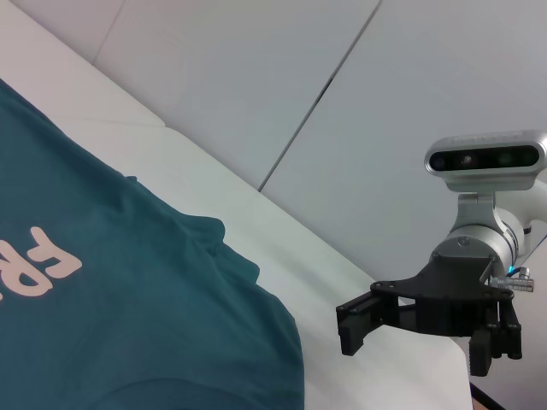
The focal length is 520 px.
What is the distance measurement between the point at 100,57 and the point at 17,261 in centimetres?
67.6

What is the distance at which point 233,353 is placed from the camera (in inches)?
16.31

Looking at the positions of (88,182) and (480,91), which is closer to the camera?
(88,182)

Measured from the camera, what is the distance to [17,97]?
597 millimetres

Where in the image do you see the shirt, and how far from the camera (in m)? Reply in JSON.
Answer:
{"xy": [128, 281], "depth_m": 0.414}

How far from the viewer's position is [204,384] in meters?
0.360

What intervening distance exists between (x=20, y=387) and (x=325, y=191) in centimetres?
63.0

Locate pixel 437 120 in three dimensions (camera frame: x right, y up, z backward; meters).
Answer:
(0.253, 0.132, -0.785)

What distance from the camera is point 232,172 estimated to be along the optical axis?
0.877 meters

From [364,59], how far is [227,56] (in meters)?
0.227

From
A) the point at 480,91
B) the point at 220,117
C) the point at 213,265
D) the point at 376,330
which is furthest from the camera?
the point at 220,117

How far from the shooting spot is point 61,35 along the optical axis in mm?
959

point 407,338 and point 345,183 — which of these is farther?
point 345,183

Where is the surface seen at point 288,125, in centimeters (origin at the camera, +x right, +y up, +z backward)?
(3.3, 13.7, -85.5)

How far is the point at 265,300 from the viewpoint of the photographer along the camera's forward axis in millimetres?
504

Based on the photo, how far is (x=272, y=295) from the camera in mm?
514

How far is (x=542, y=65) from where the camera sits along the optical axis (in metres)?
0.734

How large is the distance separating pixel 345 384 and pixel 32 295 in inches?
11.24
